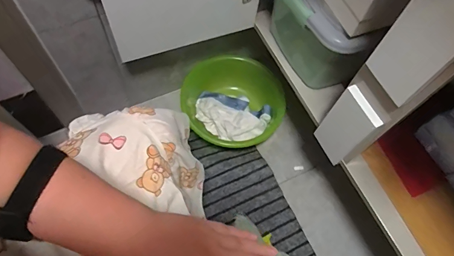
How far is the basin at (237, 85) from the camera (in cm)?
97.0
